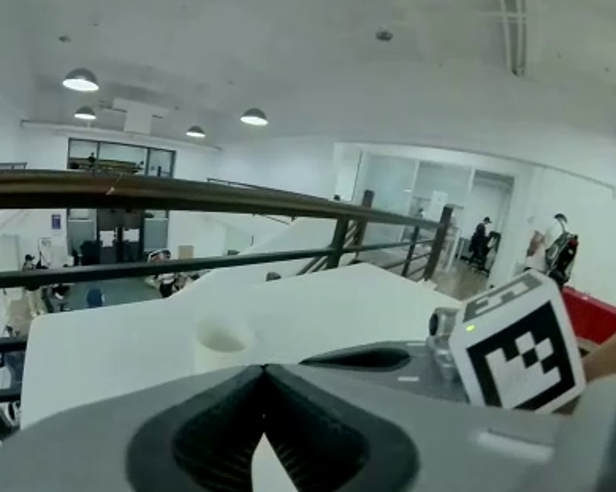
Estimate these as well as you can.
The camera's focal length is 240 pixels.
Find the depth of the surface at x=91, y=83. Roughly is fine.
About 1966 millimeters.
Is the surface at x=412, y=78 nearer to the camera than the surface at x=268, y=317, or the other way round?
The surface at x=268, y=317.
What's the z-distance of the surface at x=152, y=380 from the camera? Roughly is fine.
About 260 millimeters.
